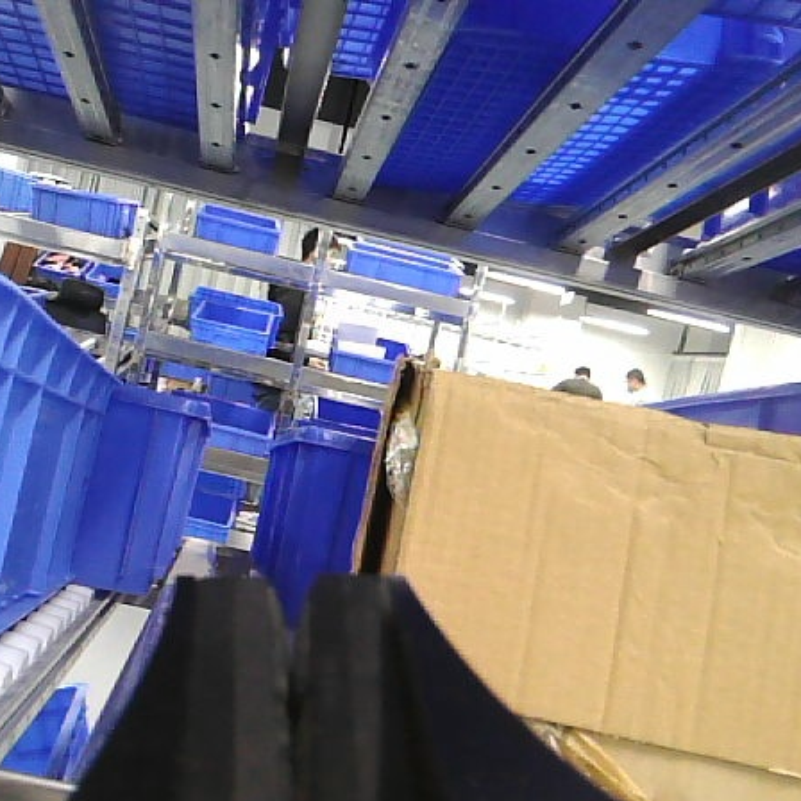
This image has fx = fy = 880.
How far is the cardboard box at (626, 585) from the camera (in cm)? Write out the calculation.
Real size ≈ 15.7 cm
Edges: (599, 735), (658, 413)
Apparent size = √((658 - 599)² + (735 - 413)²) = 327 px
Depth = focal length · real size / apparent size = 880 · 15.7 / 327 = 42.3 cm
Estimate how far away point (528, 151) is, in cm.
91.6
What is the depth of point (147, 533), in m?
0.749
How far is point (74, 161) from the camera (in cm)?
108.2
